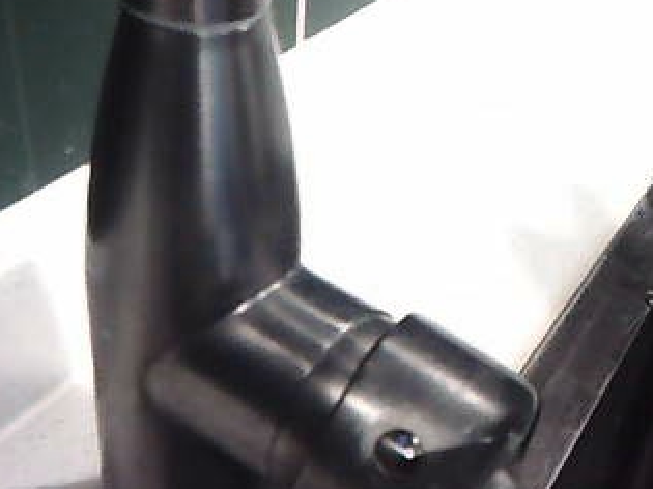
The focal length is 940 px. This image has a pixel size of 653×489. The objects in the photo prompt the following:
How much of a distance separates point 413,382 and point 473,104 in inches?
10.78

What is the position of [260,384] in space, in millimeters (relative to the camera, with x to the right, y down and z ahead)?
(-12, 25, 175)

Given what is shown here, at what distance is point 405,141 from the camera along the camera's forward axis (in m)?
0.392

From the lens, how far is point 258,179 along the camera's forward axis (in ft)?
0.557

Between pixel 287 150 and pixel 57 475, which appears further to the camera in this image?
pixel 57 475

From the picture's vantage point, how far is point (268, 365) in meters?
0.175

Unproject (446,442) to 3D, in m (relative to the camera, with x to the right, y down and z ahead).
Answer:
(0.020, 0.033, 0.158)

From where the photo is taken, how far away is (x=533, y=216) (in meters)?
0.357

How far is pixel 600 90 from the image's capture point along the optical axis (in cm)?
44.0

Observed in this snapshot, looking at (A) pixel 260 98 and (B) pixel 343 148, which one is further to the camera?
(B) pixel 343 148

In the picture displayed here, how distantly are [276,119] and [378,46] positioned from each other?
211mm

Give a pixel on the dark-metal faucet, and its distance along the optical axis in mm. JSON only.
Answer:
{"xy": [197, 191], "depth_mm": 165}

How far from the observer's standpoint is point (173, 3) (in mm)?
149

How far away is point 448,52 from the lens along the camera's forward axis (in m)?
0.425

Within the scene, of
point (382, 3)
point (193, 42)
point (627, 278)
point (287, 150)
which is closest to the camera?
point (193, 42)

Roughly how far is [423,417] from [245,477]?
5.9 cm

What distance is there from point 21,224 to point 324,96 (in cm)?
13.8

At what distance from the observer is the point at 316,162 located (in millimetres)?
370
